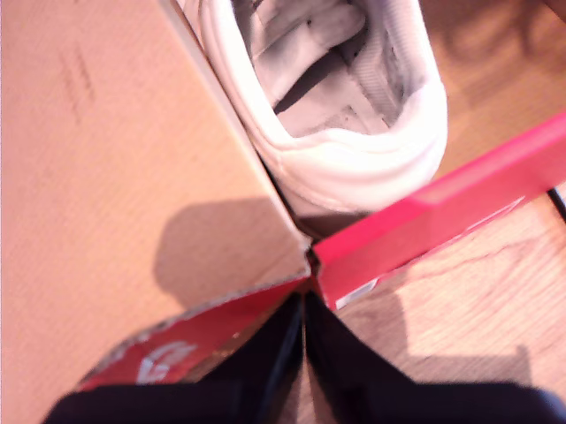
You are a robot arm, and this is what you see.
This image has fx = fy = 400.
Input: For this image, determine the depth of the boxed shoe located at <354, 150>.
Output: Somewhere near 0.123 meters.
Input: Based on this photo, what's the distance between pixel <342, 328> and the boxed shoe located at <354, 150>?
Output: The distance is about 0.053 meters.
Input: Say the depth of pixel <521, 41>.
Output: The depth is 0.236 meters.
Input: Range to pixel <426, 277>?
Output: The camera is 0.213 meters from pixel <426, 277>.
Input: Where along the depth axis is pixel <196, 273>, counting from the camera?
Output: That's 0.113 meters.
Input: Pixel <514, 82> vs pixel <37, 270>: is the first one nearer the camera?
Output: No.
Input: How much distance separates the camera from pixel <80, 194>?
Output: Pixel <80, 194> sits about 0.144 meters away.
